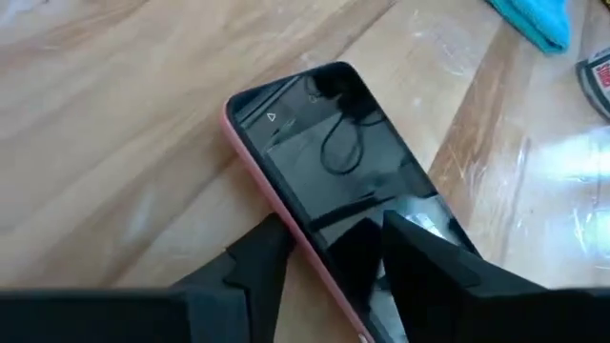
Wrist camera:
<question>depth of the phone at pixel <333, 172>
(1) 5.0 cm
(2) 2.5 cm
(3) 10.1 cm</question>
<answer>3</answer>
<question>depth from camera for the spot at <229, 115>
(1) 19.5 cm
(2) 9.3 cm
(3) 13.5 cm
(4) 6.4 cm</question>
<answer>2</answer>
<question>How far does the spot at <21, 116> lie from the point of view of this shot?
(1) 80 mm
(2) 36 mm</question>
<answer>1</answer>
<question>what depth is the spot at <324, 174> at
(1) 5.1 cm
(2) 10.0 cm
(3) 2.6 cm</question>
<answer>2</answer>
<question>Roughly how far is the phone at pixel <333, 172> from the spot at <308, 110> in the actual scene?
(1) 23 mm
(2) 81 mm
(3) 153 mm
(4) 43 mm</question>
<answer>1</answer>
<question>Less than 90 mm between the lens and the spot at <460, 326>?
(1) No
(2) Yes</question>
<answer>2</answer>
